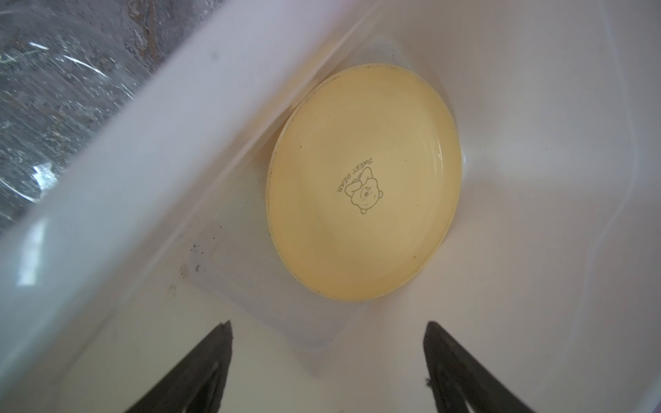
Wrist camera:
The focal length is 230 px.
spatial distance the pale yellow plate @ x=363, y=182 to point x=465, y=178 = 113 mm
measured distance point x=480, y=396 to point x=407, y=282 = 194 mm
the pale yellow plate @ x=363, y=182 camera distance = 224 mm
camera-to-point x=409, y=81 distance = 202 mm
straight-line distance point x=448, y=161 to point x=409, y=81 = 88 mm
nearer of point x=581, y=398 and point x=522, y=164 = Point x=581, y=398
